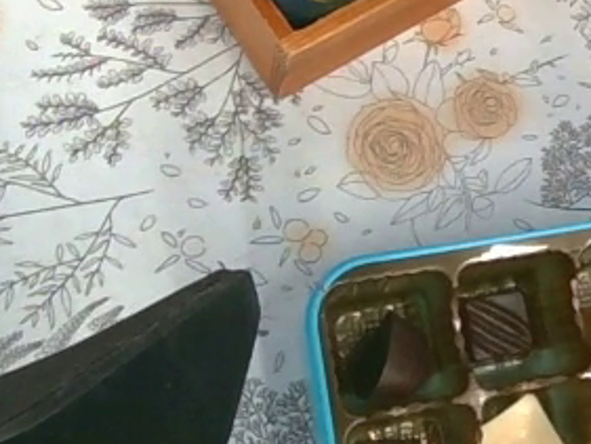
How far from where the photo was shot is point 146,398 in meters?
0.114

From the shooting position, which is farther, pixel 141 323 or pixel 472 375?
pixel 472 375

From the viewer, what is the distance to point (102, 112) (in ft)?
1.147

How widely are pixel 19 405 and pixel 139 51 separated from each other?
27.1 cm

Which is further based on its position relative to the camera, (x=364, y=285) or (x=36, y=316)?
(x=36, y=316)

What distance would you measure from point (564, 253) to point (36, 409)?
0.229 metres

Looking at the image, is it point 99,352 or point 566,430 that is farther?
point 566,430

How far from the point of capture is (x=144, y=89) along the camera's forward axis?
1.157 ft

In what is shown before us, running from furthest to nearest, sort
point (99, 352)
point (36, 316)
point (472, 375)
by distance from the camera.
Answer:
point (36, 316) > point (472, 375) > point (99, 352)

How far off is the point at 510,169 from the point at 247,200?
103 millimetres

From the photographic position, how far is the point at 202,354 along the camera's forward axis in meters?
0.133

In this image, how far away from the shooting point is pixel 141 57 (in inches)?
13.98

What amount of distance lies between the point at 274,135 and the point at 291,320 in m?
0.070

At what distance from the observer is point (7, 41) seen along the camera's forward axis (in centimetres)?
35.3

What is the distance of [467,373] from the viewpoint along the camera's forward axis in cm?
29.4

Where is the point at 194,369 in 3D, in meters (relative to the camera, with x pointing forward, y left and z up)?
(0.129, 0.013, -0.020)

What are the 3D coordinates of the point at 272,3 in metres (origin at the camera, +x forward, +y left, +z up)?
(0.311, 0.007, 0.073)

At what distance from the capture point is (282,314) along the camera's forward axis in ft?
1.114

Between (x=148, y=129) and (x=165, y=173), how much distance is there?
0.058ft

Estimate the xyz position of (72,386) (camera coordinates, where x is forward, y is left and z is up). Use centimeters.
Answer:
(10.2, 2.2, -1.7)

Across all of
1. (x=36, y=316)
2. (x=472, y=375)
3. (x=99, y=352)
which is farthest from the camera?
(x=36, y=316)

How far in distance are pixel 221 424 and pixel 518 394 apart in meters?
0.194

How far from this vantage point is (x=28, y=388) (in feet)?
0.338
